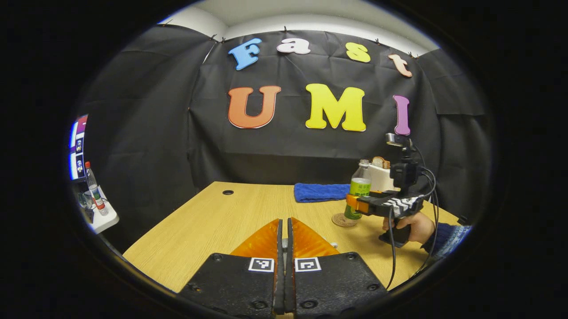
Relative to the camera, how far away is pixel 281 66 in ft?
2.237

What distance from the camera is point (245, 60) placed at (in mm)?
694

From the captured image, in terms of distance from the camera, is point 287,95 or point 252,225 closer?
point 252,225

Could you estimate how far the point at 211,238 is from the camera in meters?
0.287

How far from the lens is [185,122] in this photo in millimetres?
683

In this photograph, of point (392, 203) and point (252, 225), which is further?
point (252, 225)

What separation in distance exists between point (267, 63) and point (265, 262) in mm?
1008

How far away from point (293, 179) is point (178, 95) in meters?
0.896

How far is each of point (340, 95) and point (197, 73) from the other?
0.950m

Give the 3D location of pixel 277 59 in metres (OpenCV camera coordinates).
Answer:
(-0.038, -0.749, 0.675)

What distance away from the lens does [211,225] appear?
0.347m

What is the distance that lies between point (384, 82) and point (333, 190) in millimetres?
857

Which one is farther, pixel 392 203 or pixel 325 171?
pixel 325 171

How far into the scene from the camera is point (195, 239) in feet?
0.881

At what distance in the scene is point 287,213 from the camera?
466mm

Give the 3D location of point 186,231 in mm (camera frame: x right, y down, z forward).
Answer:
(-275, 221, 290)

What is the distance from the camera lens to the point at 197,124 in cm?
72.4

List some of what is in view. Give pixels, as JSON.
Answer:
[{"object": "coaster", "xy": [345, 220]}]
